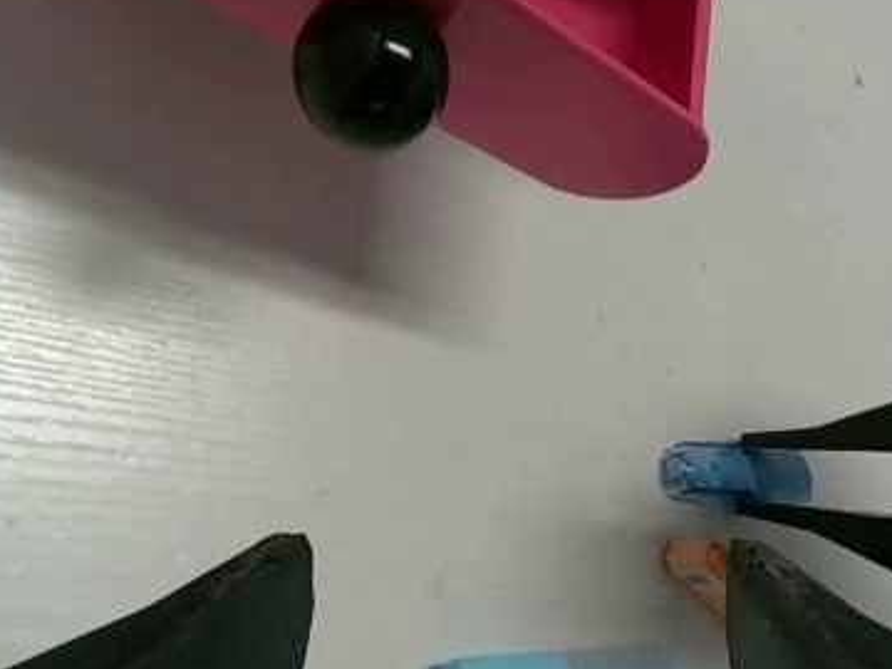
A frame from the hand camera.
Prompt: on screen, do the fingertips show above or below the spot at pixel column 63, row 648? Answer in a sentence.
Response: The fingertips appear above the spot at pixel column 63, row 648 in the picture.

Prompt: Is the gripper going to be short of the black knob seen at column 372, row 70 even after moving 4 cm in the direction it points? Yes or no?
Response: Yes

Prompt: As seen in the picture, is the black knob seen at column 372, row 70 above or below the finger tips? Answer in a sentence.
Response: In the picture, the black knob seen at column 372, row 70 is above the finger tips.

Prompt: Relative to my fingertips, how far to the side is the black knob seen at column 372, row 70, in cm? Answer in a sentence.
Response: To be in line with the black knob seen at column 372, row 70, the fingertips should slide 2.9 cm to the left.

